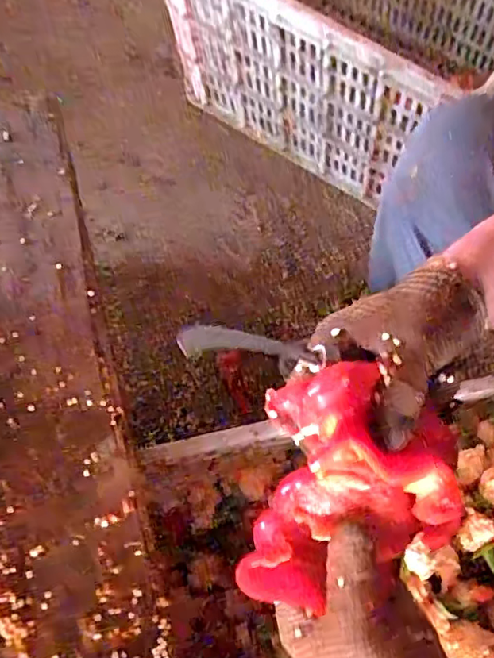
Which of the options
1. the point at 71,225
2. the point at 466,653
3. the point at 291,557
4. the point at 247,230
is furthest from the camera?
the point at 247,230

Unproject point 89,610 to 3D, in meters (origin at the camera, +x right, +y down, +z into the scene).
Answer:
(-0.117, 0.217, 0.422)

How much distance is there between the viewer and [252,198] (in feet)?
3.375

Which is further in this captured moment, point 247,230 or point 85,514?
point 247,230

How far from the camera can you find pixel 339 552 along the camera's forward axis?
28.5 cm

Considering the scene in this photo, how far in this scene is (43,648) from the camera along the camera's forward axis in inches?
16.27

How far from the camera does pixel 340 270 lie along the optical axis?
3.098 feet

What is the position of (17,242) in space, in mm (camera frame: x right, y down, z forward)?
(-202, -71, 564)

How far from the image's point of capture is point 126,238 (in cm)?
100.3

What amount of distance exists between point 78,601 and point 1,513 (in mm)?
94

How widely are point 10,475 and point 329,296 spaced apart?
23.05 inches

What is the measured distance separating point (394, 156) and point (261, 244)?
0.258m

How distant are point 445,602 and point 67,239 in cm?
47.4

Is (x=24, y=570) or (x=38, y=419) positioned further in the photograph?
(x=38, y=419)

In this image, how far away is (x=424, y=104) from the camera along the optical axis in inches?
28.28

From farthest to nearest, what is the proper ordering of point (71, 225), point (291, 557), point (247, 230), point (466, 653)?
1. point (247, 230)
2. point (71, 225)
3. point (466, 653)
4. point (291, 557)

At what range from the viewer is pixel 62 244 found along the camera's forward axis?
0.560 meters

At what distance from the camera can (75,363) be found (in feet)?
1.662

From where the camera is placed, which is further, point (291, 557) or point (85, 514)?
point (85, 514)

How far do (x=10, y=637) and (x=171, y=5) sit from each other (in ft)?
2.962

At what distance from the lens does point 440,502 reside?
0.983 feet

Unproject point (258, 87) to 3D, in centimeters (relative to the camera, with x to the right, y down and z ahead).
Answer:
(2.9, -37.5, 97.8)

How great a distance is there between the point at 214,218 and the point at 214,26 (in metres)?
0.278
